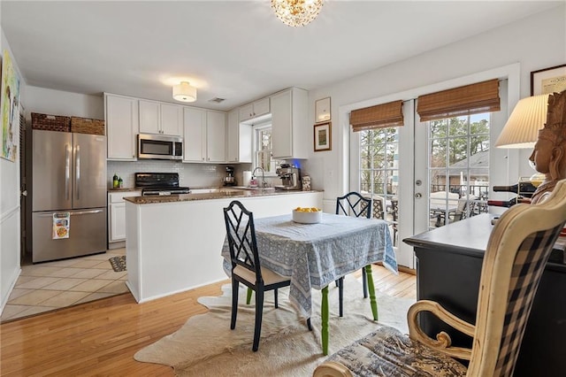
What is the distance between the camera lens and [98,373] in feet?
5.43

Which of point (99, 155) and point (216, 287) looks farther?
point (99, 155)

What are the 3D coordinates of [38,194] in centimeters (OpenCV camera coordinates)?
(-313, 7, 366)

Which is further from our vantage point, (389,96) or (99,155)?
(99,155)

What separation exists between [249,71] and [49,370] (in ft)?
10.6

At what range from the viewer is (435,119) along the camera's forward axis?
2938mm

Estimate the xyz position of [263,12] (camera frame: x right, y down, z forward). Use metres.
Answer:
(-0.15, -1.39, 2.27)

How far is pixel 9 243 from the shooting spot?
2.79 m

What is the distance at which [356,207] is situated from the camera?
151 inches

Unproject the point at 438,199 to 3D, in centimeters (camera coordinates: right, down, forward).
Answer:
(165, 12, 305)

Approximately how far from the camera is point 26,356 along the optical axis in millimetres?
1809

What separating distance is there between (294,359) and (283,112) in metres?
3.30

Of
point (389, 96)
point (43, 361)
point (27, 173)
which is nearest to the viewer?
point (43, 361)

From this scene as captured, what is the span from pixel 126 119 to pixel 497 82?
4831 millimetres

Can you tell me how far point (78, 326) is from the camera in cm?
216

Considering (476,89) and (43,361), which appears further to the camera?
(476,89)

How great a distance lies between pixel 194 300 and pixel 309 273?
4.78 ft

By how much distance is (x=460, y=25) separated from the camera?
2.43 meters

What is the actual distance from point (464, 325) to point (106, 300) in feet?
9.30

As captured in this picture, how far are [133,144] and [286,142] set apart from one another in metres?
2.53

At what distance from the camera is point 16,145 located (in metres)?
3.02

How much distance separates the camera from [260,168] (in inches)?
206

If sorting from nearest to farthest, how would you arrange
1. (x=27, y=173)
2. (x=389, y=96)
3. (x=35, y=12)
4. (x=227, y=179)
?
(x=35, y=12), (x=389, y=96), (x=27, y=173), (x=227, y=179)
